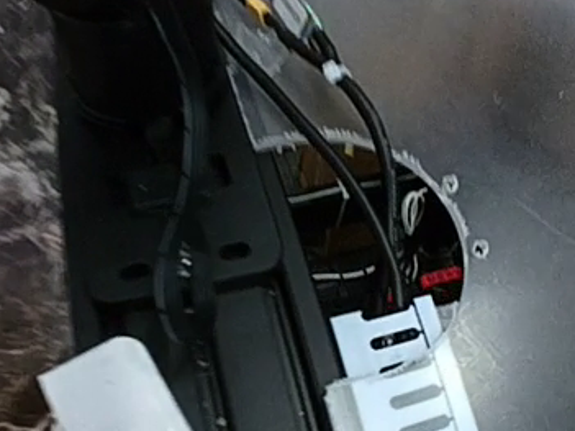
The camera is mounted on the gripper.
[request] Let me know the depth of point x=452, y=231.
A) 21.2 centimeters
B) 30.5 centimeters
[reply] A) 21.2 centimeters
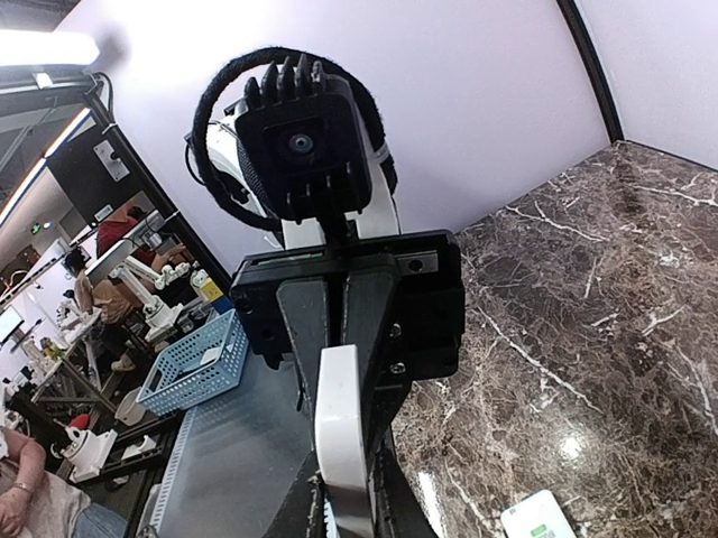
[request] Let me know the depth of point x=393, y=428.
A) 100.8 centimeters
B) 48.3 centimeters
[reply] B) 48.3 centimeters
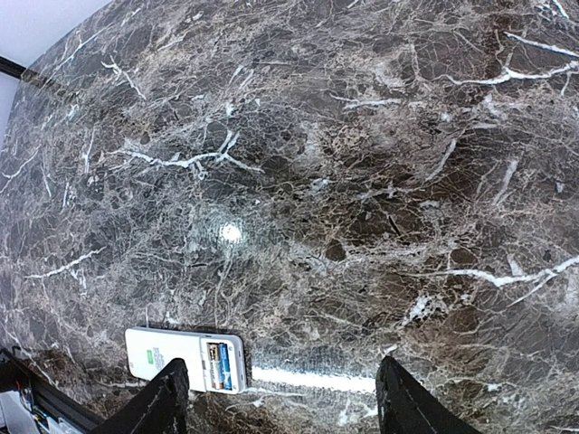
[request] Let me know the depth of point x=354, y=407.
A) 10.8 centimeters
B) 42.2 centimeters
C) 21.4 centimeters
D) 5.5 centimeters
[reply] C) 21.4 centimeters
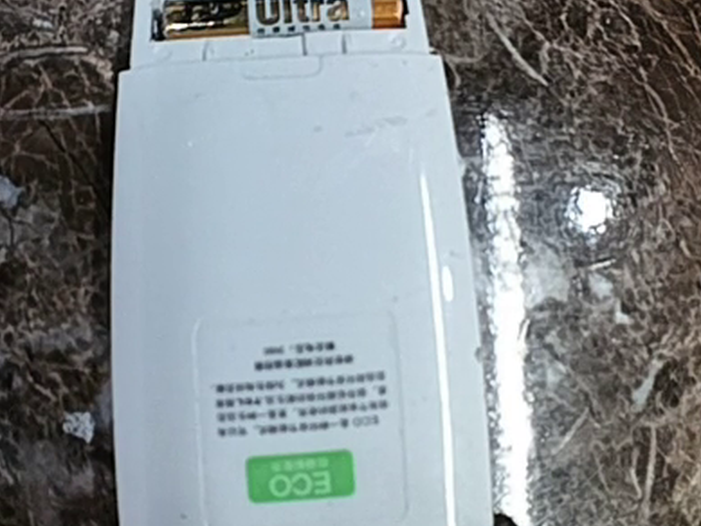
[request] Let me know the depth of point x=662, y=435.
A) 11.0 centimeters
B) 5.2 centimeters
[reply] A) 11.0 centimeters
